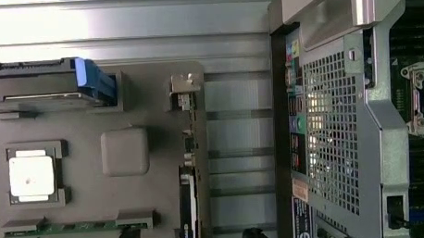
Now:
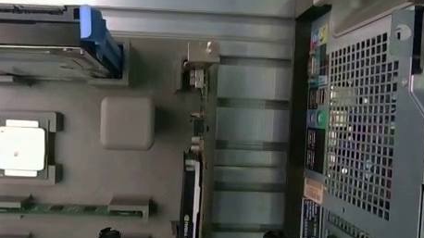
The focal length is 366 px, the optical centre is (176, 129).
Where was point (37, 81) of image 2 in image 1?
[40, 113]
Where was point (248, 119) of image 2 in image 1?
[236, 129]
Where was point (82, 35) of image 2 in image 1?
[79, 84]
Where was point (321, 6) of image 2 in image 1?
[290, 24]
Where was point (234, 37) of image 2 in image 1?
[216, 55]
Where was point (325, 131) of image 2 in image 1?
[304, 136]
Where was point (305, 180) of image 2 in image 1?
[293, 180]
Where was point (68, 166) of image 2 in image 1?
[76, 187]
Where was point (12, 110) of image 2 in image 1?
[20, 142]
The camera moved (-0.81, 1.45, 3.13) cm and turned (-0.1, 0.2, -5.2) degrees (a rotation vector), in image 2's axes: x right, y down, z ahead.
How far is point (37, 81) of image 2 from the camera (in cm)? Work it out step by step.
Match in image 1: (40, 113)
Lens distortion: small
Corrected for the turn = (40, 113) rotated by (0.1, -0.2, 5.2) degrees = (41, 100)
Shift in y = 100 - 81 = 19 px
Pixels from centre = 100 - 129 = -29 px
Depth = (focal length × move down - pixels from centre × move ahead) / shift = (366 × 1.45 - (-29) × 3.13) / 19 = (530.7 - (-90.77)) / 19 = 621.47 / 19 = 32.7 cm
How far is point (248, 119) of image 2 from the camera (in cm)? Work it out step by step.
Match in image 1: (236, 129)
Lens distortion: small
Corrected for the turn = (236, 129) rotated by (0.1, -0.2, 5.2) degrees = (234, 134)
Shift in y = 134 - 119 = 15 px
Pixels from centre = 134 - 129 = 5 px
Depth = (focal length × move down - pixels from centre × move ahead) / shift = (366 × 1.45 - 5 × 3.13) / 15 = (530.7 - 15.65) / 15 = 515.05 / 15 = 34.3 cm
